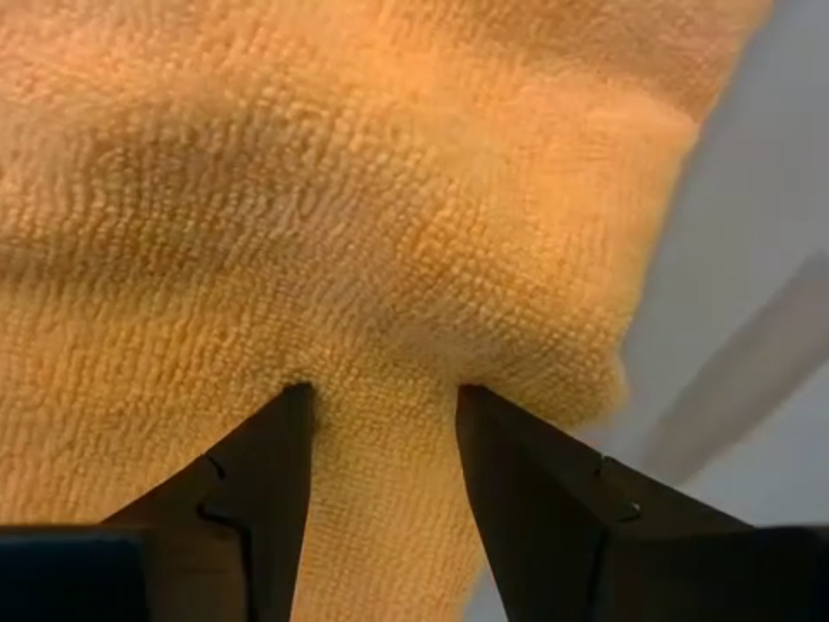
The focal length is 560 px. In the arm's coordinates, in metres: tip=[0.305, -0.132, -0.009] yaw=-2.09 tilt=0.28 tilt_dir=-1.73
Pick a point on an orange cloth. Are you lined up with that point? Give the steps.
Orange cloth: pixel (382, 453)
Going straight down, the gripper lands at: (390, 408)
Error right in the picture ~ -0.001 m
Error up in the picture ~ -0.010 m
Picture right, in the arm's axes = (cos(yaw), sin(yaw)) = (cos(-2.09), sin(-2.09)) = (-0.496, -0.868)
Picture up, in the arm's axes = (-sin(yaw), cos(yaw)) = (0.868, -0.496)
Move = error right * picture right + error up * picture up = -0.001 * (-0.496, -0.868) + (-0.010) * (0.868, -0.496) = (-0.008, 0.006) m
Goal = tip + move = (0.305, -0.132) + (-0.008, 0.006) = (0.297, -0.126) m
Distance to move = sqrt((-0.008)**2 + 0.006**2) = 0.010 m
Lined up (within 0.02 m)? 0.010 < 0.02, so yes
